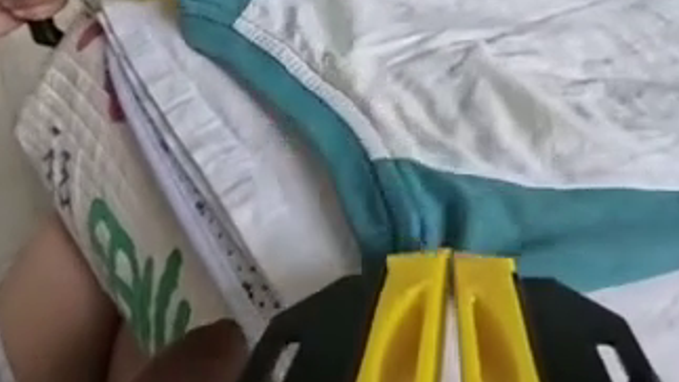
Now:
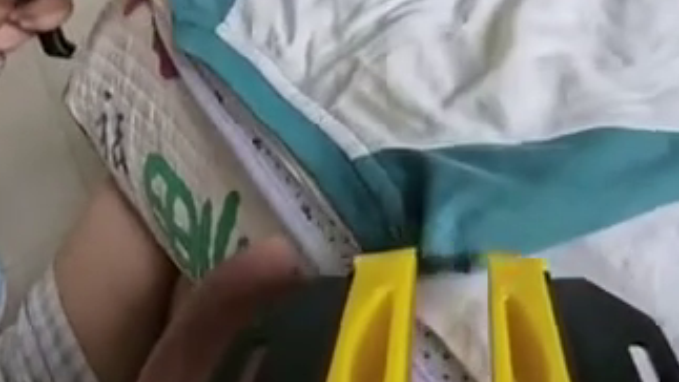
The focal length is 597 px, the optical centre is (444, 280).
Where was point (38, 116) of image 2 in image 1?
out of view
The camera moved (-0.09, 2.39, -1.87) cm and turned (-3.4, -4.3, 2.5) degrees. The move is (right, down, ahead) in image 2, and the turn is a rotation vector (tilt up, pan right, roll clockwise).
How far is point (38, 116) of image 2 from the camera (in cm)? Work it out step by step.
Same point in image 1: out of view, so can't triangulate
Depth: about 133.1 cm
